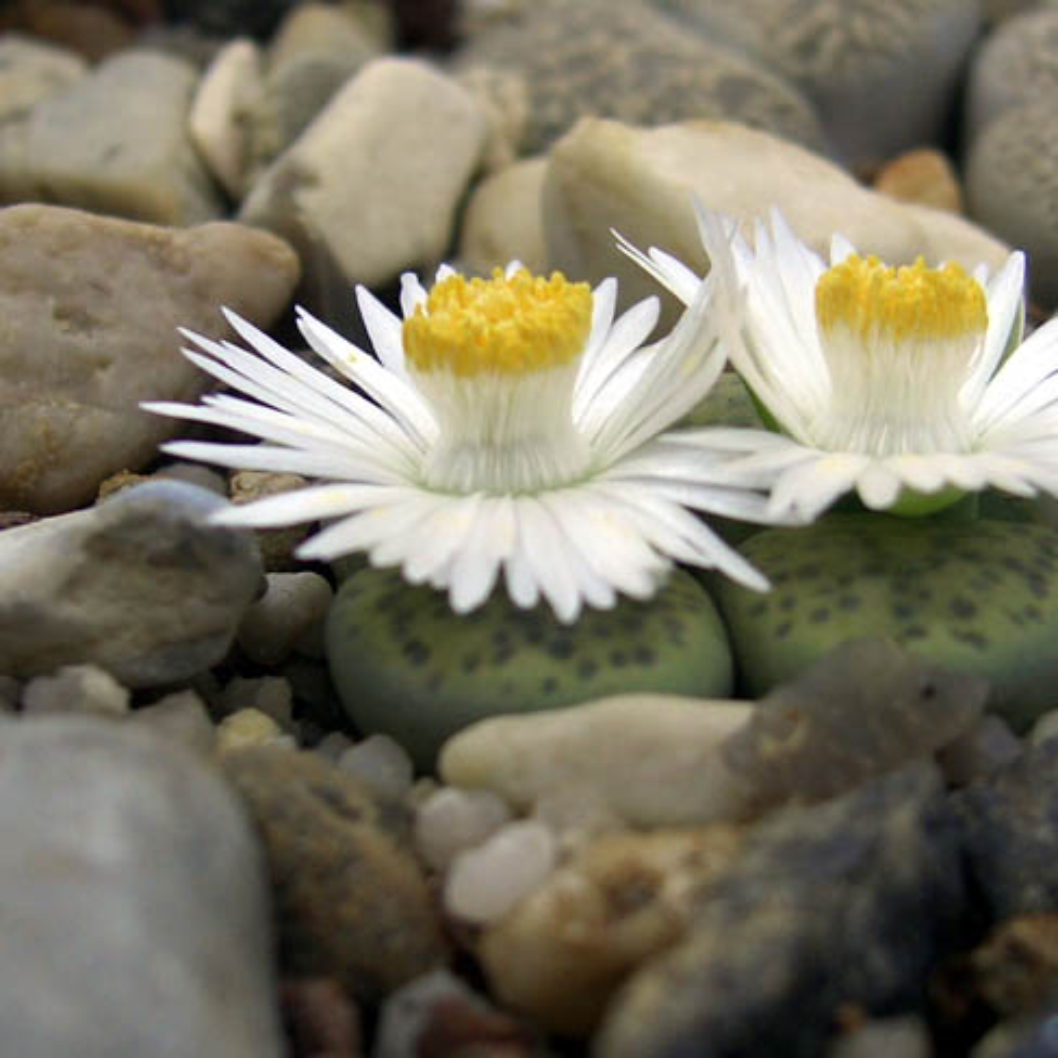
The straight-line distance between the white quartz pebble at 499,872 and the pebble at 729,187 is 7 centimetres.
The longest visible dimension of the white flower at 486,439 is 3 centimetres.
The real-world length of the pebble at 729,187 comes to approximately 3 centimetres.
The white flower at 486,439 lies at roughly 12 centimetres from the camera.
